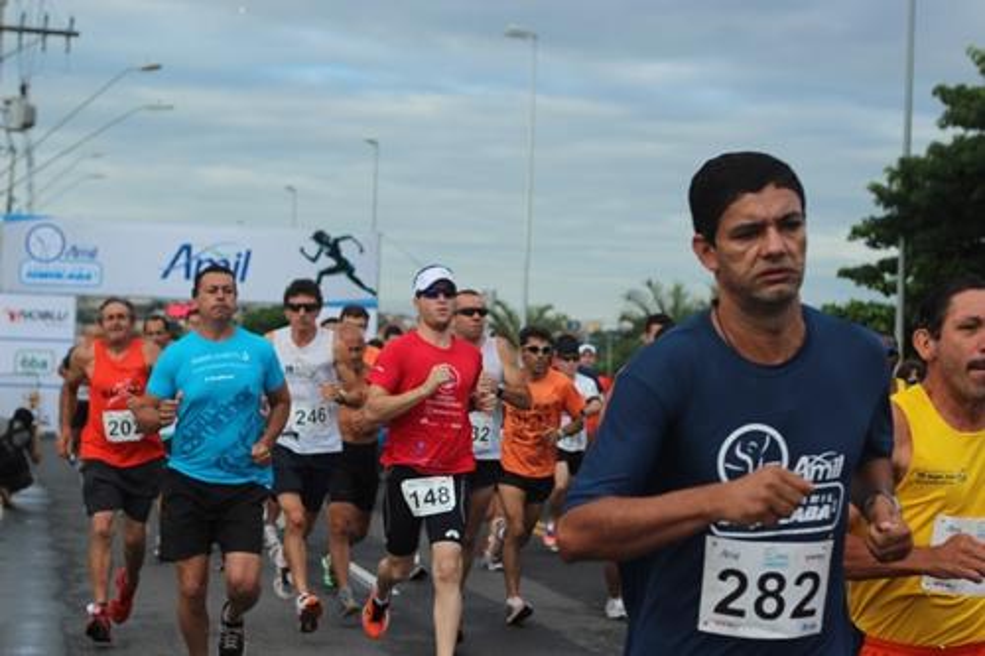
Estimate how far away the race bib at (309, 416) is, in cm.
1275.0
